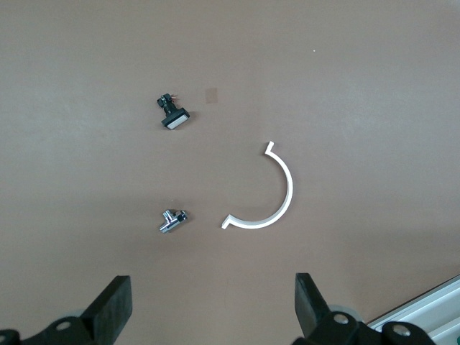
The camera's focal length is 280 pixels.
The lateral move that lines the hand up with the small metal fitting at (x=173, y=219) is 10.7 cm to the left.
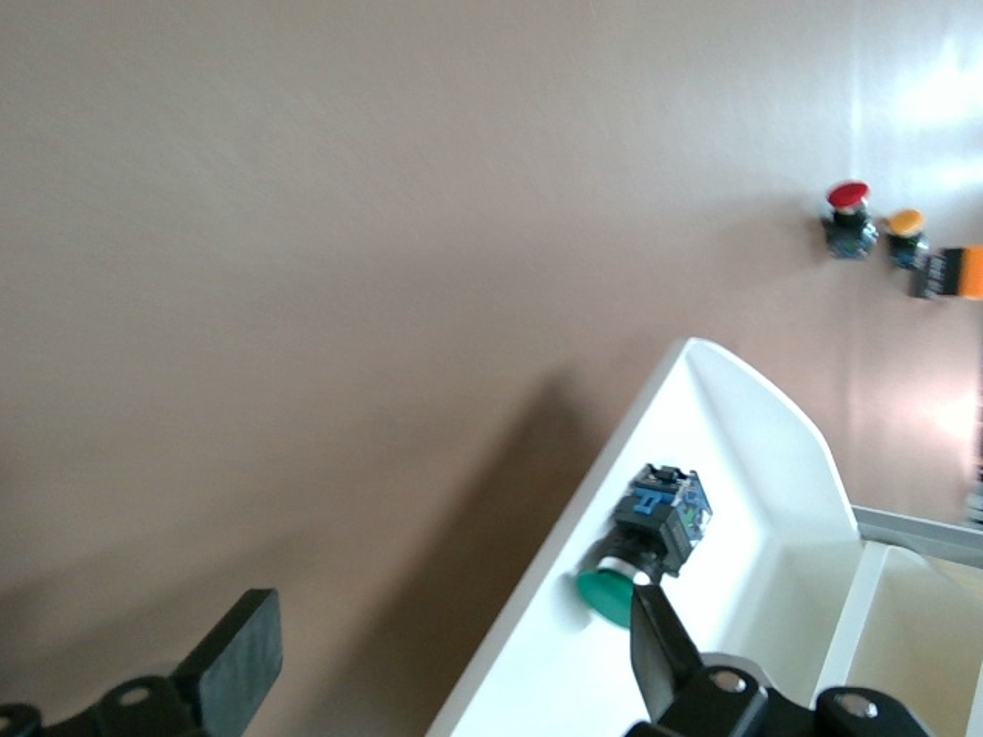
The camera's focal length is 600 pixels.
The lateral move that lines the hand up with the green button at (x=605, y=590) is 5.9 cm to the right.
